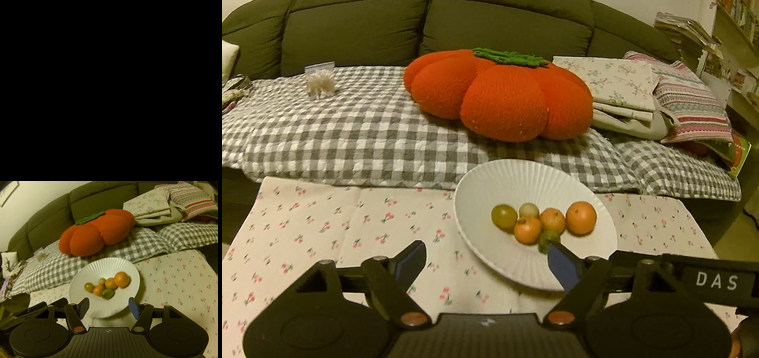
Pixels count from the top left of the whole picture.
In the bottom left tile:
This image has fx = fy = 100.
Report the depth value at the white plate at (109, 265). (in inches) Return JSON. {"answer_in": 13.2}
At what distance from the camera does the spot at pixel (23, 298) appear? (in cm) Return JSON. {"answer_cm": 49.1}
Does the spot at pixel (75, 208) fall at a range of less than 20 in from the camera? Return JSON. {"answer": false}
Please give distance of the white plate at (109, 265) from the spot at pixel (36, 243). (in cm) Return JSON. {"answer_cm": 91.6}
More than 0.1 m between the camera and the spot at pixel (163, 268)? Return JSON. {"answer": true}
